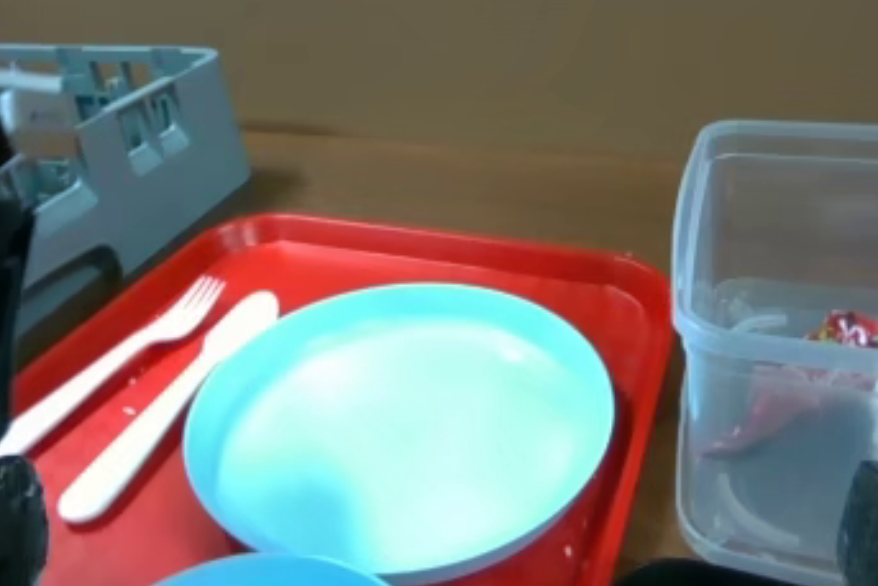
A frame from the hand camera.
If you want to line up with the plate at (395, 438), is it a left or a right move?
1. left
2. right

1.

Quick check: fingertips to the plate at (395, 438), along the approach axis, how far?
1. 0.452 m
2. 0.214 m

2.

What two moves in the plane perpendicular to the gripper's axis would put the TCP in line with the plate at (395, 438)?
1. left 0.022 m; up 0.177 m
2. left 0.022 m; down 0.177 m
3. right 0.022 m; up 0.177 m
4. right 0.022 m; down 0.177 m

2.

